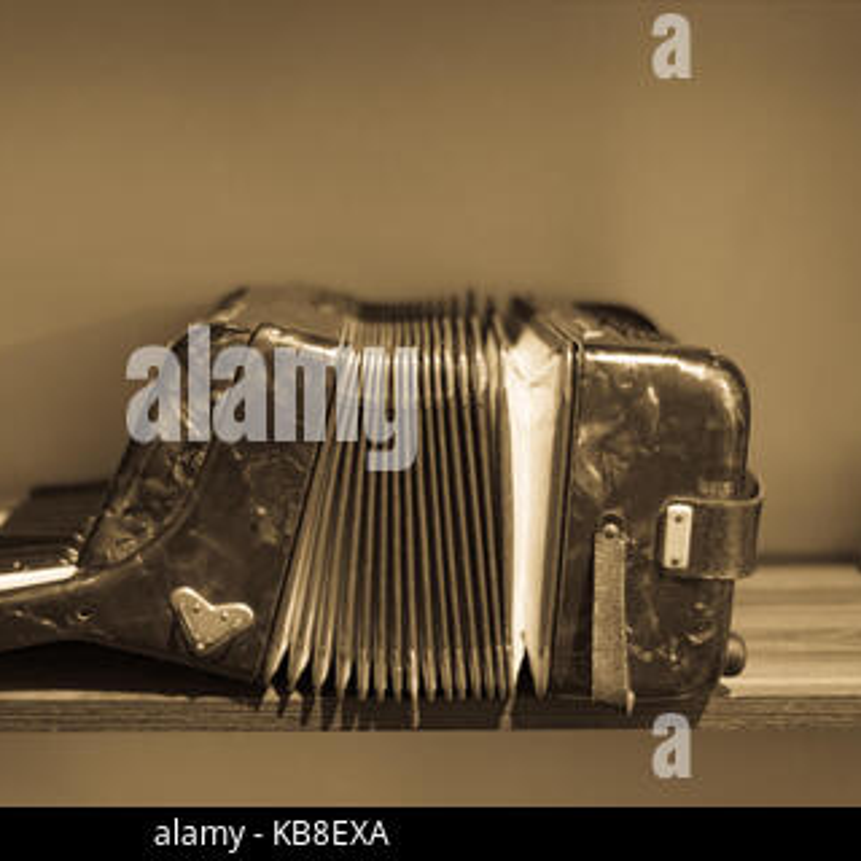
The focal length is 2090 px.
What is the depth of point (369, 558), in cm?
98.2
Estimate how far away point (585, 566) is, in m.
0.949
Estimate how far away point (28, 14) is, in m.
1.181
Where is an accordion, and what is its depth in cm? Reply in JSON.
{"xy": [375, 515], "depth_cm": 98.4}
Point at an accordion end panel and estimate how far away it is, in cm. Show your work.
Pixel: (655, 523)
Edge pixels: (628, 708), (668, 343)
Size in pixels = sqrt((668 - 628)**2 + (708 - 343)**2) = 367 px
Actual size ~ 16.6 cm
Distance from the camera = focal length * actual size / size in pixels = 2090 * 16.6 / 367 = 94.5 cm
